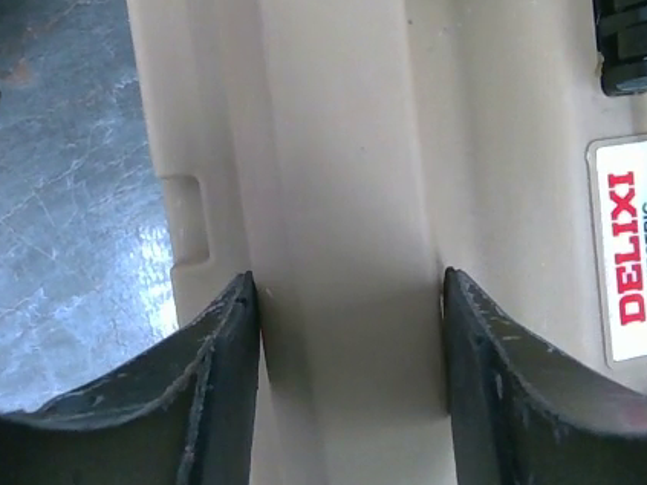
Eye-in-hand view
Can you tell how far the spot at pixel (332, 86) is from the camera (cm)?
About 12.4 cm from the camera.
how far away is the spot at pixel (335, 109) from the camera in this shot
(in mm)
125 mm.
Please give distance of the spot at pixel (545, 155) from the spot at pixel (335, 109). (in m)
I get 0.060 m.
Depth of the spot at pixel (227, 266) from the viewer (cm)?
The camera is 15.3 cm from the spot at pixel (227, 266).
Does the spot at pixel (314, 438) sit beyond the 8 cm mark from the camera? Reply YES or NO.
YES
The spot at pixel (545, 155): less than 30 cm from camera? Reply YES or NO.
YES
